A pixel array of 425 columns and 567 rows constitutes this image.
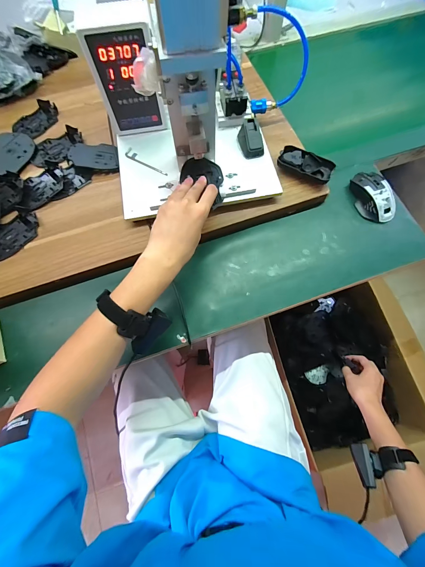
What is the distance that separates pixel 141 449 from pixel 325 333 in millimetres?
617

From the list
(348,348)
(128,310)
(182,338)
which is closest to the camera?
(128,310)

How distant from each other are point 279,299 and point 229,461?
34.5 cm

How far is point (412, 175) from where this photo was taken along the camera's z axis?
3.176ft

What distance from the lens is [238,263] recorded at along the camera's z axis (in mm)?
501

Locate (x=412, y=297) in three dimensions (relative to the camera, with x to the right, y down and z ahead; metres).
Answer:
(1.099, 0.077, 1.408)

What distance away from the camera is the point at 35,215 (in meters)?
0.501

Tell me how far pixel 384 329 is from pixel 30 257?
0.975 metres

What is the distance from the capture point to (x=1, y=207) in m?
0.497

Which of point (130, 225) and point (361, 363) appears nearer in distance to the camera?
point (130, 225)

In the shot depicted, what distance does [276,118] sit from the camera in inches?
22.69

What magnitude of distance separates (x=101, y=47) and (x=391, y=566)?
2.585ft

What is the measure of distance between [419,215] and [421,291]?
0.574 meters

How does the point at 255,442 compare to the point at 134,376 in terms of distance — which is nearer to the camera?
the point at 255,442

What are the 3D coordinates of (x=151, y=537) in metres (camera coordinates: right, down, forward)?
(-0.083, 0.345, 0.348)

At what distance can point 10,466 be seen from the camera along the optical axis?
24.1 centimetres

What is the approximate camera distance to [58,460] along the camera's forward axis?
0.262 meters

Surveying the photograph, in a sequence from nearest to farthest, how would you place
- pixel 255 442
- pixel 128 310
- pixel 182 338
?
pixel 128 310 < pixel 182 338 < pixel 255 442

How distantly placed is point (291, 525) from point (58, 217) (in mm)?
652

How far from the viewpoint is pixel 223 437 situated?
54.5 cm

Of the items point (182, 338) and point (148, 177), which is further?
point (148, 177)

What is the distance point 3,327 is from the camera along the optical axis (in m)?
0.461

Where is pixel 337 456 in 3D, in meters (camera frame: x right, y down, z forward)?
(0.386, 0.534, 0.792)
